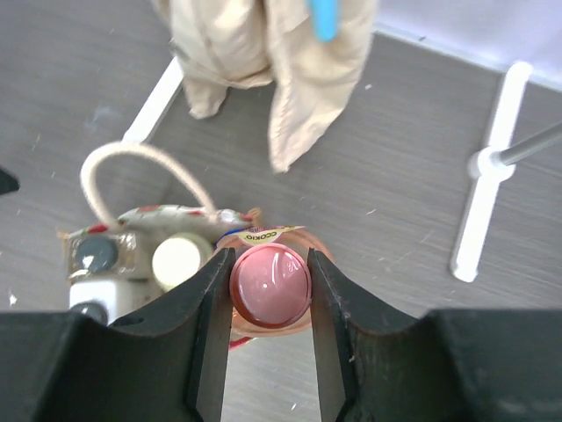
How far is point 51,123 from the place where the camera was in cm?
53.8

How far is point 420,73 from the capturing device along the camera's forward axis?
575mm

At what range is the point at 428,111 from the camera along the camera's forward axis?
0.561 metres

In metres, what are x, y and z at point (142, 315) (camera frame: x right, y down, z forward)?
(-0.030, 0.023, 0.077)

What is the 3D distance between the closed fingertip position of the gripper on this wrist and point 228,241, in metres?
0.021

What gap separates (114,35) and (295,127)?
1.290 ft

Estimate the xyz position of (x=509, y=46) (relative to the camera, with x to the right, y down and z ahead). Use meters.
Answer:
(0.378, -0.273, 0.553)

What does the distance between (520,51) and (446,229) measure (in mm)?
321

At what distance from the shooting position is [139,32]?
575 millimetres

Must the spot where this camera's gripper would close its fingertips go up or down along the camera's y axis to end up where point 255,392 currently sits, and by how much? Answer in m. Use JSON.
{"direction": "down", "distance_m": 0.226}

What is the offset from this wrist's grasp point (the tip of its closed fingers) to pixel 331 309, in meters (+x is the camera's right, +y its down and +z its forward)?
(0.016, 0.005, -0.066)

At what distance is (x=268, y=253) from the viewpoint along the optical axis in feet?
0.406

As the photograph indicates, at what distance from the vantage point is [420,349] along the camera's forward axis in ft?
0.126

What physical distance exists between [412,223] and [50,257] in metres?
0.540

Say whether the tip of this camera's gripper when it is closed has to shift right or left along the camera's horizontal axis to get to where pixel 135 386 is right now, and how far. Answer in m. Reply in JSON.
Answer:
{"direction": "left", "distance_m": 0.020}

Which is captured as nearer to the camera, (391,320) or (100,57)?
(391,320)

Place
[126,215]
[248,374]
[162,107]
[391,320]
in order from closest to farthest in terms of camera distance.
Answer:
[391,320]
[126,215]
[248,374]
[162,107]

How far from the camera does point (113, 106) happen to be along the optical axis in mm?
547

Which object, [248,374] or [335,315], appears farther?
[248,374]

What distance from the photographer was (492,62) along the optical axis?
22.82 inches

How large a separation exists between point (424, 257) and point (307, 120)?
271mm

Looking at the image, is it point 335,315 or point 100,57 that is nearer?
point 335,315

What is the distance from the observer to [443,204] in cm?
53.1

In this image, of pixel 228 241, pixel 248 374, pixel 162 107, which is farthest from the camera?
pixel 162 107

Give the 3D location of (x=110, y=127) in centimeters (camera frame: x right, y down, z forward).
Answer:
(-26.2, -13.7, 54.0)

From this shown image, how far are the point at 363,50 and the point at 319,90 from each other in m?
0.095

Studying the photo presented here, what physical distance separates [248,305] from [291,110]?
0.847 feet
